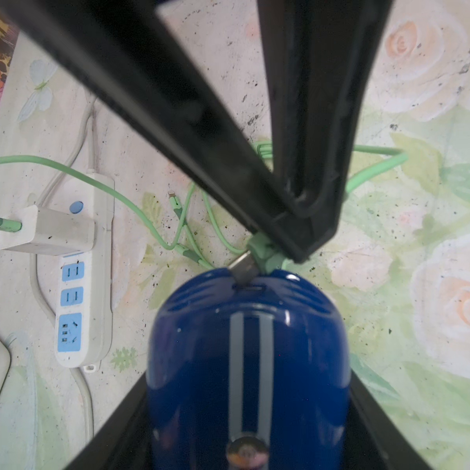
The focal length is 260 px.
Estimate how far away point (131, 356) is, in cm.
26.7
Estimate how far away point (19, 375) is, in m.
0.327
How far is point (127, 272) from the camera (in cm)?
28.7
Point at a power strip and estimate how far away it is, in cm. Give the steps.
Position in the image: (82, 314)
Endpoints: (59, 274), (110, 275)
Span in pixels = √((110 - 59)² + (275 - 274)²) = 51 px
Physical span ≈ 5.5 cm
Depth = focal length · physical span / span in pixels = 260 · 5.5 / 51 = 28.0 cm
